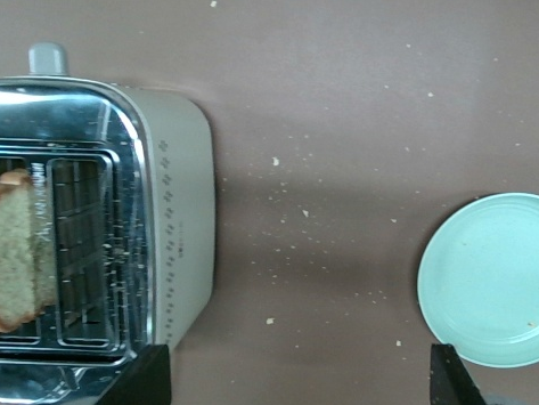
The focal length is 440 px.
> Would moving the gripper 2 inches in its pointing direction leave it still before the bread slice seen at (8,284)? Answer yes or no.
Yes
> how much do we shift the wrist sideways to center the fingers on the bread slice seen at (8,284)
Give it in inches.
Left: 8.0 inches
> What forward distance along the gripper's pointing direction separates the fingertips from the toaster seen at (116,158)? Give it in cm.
14.5 centimetres
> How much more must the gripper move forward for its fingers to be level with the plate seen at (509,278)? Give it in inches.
12.8 inches
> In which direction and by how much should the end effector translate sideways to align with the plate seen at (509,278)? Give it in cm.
Right: 21.3 centimetres
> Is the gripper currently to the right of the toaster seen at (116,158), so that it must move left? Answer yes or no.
Yes
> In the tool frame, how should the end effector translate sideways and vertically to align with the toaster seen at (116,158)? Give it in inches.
Left: 5.4 inches; up: 2.7 inches
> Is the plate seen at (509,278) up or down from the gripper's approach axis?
Down
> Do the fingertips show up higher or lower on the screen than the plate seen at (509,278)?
Lower
